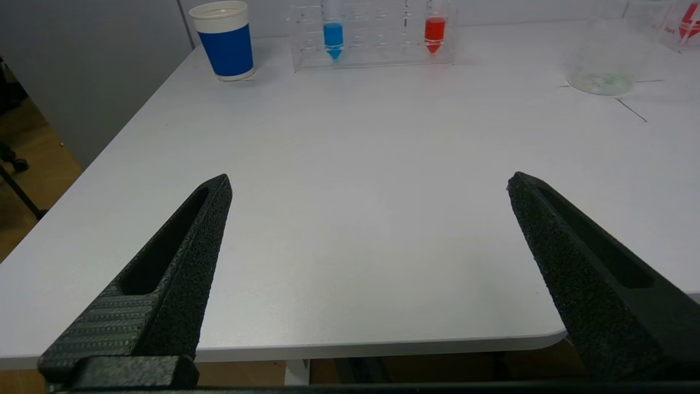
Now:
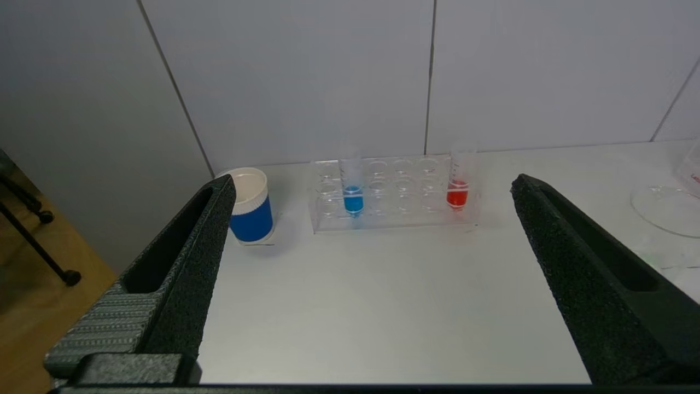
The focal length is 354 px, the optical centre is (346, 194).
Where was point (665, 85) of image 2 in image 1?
out of view
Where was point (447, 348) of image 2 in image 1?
[420, 126]
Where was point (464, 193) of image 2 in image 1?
[441, 25]
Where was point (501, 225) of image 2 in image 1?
[476, 60]
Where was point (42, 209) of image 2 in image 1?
[17, 157]
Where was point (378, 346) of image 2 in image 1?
[353, 127]
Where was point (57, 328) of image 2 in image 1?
hidden
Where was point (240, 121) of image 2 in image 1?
out of view
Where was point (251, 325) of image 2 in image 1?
[228, 121]
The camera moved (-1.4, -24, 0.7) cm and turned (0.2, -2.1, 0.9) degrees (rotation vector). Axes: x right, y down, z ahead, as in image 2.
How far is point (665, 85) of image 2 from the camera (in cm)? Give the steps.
In image 1: out of view, so can't triangulate
Depth by eye ~ 53.1 cm
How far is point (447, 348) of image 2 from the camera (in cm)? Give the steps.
In image 1: (420, 126)
Lens distortion: small
With the camera's turn undone = (420, 126) rotated by (-0.2, 2.1, -0.9) degrees = (433, 125)
Parallax in y = 125 - 348 = -223 px
Pixels from centre = 125 - 194 = -69 px
Depth = (focal length * move down - pixels from centre * move ahead) / parallax = (354 * (-24) - (-69) * 0.7) / (-223) = (-8496 - (-48.3)) / (-223) = -8447.7 / (-223) = 37.9 cm
